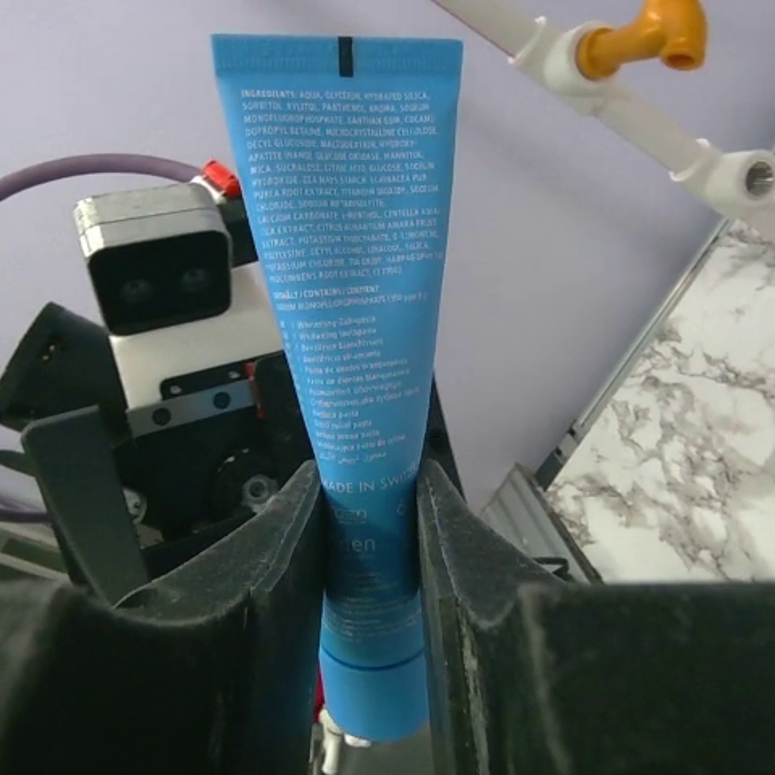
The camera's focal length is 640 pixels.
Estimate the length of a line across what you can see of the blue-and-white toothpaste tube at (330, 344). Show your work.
Physical span ~ 12.9 cm
Endpoints: (324, 686), (337, 38)
Apparent span = sqrt((337 - 324)**2 + (686 - 38)**2) = 648 px
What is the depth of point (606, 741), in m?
0.029
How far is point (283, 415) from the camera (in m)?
0.215
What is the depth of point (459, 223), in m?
0.677
